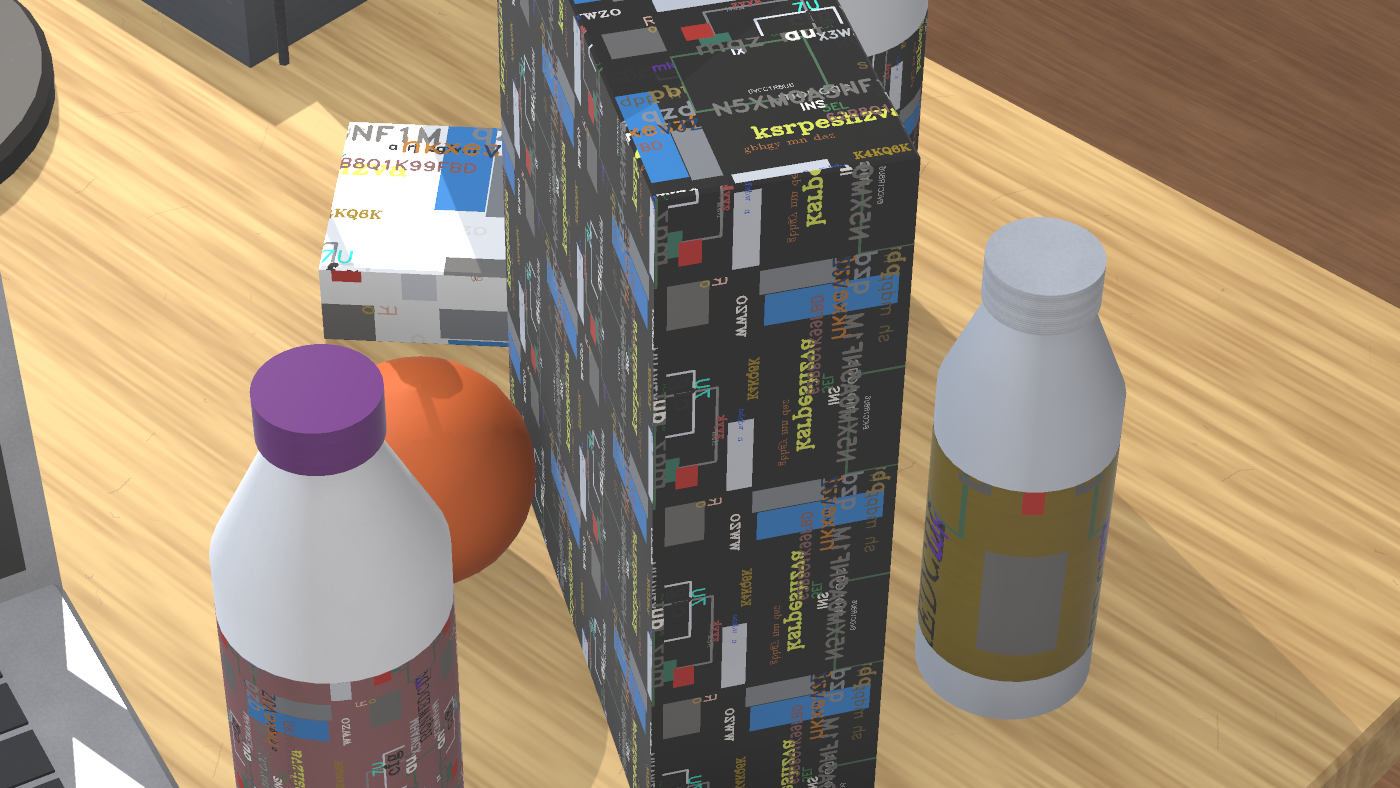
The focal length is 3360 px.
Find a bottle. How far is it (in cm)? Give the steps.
Pixel: (1021, 479)
Opposite edges: (930, 456), (1114, 479)
Size in pixels = sqrt((1114 - 930)^2 + (479 - 456)^2) = 185 px
Physical size: about 4.7 cm
Distance = focal length * physical size / size in pixels = 3360 * 4.7 / 185 = 85.4 cm
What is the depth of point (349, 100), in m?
1.104
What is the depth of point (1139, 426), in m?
0.992
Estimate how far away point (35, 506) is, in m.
0.905
